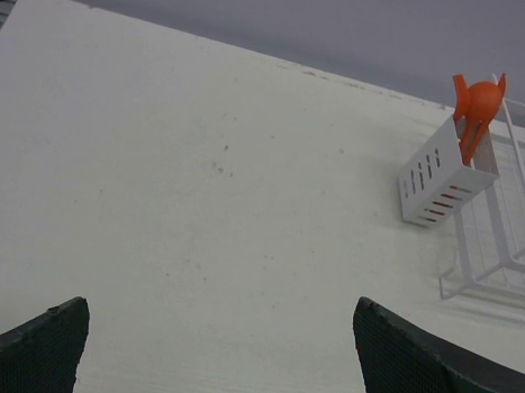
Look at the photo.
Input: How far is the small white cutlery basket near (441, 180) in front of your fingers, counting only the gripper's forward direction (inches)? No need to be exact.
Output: 12 inches
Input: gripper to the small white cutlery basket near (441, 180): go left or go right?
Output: right
